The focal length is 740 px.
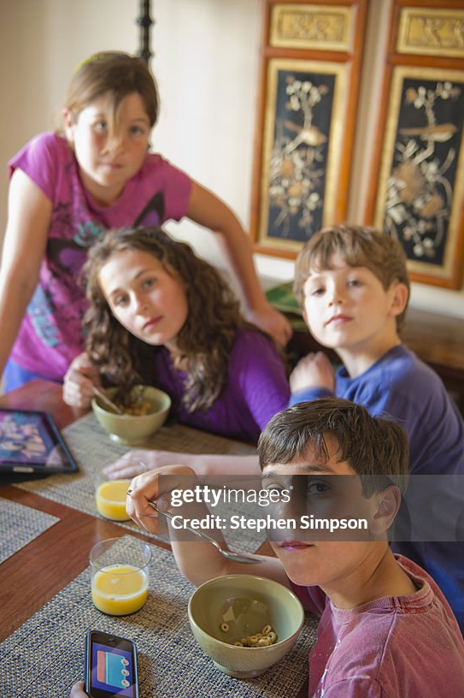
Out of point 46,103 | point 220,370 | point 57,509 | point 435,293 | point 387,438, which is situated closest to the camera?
point 387,438

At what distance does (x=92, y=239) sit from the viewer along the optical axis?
192 cm

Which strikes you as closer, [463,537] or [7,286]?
[463,537]

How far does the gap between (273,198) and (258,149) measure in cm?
18

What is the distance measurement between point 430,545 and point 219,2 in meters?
2.07

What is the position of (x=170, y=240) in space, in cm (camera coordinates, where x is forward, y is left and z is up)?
(173, 14, 25)

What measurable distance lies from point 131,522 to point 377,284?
69 centimetres

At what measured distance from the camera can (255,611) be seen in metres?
1.10

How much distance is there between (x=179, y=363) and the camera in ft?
5.74

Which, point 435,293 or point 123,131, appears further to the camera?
point 435,293

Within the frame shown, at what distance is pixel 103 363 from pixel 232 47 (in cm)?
144

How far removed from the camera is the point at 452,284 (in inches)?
96.9

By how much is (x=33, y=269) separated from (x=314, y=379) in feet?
2.48

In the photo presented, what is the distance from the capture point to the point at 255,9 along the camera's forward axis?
8.44ft

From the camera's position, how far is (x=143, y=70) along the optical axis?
184 centimetres

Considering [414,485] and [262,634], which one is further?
[414,485]

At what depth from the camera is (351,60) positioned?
244 cm

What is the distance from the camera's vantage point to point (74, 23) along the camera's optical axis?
9.59 feet

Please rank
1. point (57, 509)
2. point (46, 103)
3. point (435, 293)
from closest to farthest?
point (57, 509), point (435, 293), point (46, 103)

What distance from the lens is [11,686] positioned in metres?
0.95

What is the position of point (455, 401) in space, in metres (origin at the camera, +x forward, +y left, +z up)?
(2.47, -0.74, -0.17)

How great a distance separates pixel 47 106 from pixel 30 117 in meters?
0.10

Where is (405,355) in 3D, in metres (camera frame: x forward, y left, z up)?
(1.47, -0.34, -0.01)
